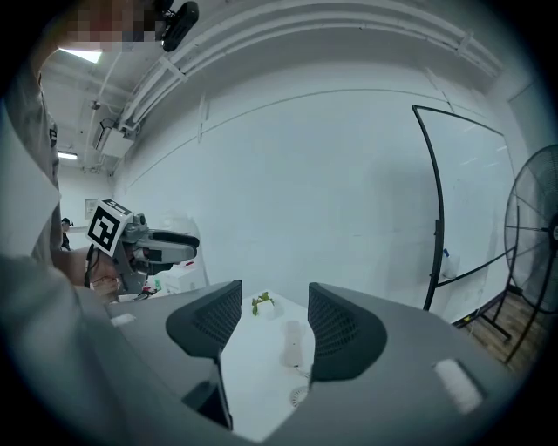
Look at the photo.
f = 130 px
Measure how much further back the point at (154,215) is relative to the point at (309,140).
23.5 in
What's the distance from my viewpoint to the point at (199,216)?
43.1 in
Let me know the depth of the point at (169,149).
49.8 in
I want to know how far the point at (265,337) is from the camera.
16.4 in
